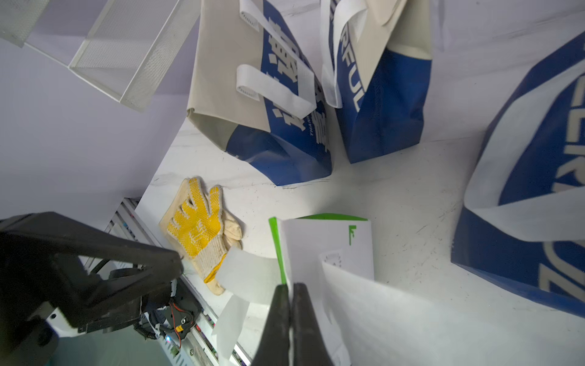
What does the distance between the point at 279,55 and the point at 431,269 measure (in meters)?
0.349

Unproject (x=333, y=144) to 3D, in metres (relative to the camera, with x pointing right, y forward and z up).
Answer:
(0.084, 0.387, 0.060)

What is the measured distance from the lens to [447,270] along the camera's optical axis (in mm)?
281

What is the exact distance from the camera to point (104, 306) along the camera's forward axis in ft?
0.395

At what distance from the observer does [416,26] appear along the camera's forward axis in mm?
144

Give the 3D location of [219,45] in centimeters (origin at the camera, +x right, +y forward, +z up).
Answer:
(-6.9, 20.3, 12.3)

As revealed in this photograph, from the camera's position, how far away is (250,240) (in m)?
0.409

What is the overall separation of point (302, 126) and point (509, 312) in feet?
1.099

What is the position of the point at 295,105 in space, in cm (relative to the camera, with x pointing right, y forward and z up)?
(0.9, 26.3, 8.7)

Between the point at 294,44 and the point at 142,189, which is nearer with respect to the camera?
the point at 294,44

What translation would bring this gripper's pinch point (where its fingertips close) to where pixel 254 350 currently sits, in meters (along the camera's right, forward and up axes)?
(-0.061, 0.261, -0.228)

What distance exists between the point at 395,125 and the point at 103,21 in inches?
22.42

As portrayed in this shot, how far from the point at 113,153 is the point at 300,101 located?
0.539 m

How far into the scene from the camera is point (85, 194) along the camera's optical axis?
52.8 centimetres

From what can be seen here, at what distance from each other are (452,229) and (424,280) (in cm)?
7.8

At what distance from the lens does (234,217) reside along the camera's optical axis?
437 mm

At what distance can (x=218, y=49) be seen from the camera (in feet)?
0.660

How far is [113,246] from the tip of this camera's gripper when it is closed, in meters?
0.095

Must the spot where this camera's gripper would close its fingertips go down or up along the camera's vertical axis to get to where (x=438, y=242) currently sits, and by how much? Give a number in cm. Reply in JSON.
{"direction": "down", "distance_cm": 3.4}

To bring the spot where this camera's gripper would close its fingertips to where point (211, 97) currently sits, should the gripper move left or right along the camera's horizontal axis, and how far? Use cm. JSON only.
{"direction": "left", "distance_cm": 7.0}

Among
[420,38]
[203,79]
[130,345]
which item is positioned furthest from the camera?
[130,345]

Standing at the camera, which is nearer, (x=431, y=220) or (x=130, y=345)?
(x=431, y=220)

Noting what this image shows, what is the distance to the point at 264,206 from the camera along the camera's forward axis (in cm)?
41.5

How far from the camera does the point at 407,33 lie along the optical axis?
155 mm

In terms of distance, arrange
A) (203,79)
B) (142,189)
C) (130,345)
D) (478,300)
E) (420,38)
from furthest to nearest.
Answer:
(142,189)
(130,345)
(478,300)
(203,79)
(420,38)

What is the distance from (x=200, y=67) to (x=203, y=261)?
0.352 m

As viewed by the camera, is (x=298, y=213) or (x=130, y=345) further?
(x=130, y=345)
